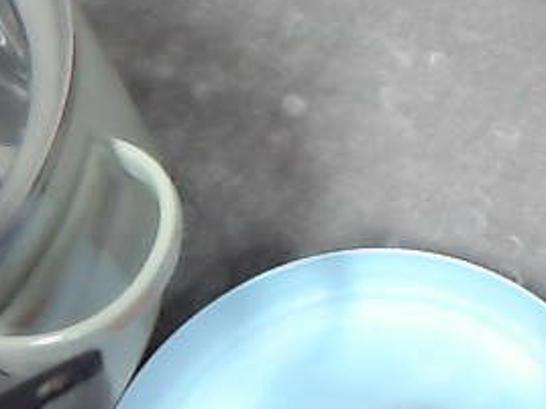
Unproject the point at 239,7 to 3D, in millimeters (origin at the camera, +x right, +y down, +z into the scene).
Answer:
(-16, -98, 466)

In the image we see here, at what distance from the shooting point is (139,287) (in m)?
0.258

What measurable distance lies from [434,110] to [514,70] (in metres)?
0.045

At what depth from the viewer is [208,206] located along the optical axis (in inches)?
16.16

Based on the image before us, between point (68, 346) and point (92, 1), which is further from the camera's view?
point (92, 1)

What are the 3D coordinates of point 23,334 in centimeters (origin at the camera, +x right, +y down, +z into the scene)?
(-6.6, 3.5, 26.6)

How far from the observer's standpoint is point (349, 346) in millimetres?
366

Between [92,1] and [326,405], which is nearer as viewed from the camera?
[326,405]

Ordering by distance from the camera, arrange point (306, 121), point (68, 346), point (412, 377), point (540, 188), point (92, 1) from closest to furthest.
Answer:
point (68, 346) < point (412, 377) < point (540, 188) < point (306, 121) < point (92, 1)

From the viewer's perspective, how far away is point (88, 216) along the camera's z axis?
284 mm

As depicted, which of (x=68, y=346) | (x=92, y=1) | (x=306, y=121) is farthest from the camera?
(x=92, y=1)

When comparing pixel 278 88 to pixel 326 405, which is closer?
pixel 326 405

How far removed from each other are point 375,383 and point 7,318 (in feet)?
0.492

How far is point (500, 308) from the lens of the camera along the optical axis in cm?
35.0

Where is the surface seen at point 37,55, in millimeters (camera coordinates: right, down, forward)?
(-68, -44, 287)

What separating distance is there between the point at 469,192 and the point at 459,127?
35 mm

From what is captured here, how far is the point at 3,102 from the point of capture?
0.382 m

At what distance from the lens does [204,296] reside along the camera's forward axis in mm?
389

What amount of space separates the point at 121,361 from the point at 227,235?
0.098 m

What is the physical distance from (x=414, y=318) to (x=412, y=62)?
13.5cm

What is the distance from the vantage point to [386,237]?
390mm

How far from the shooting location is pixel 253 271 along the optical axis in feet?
1.284
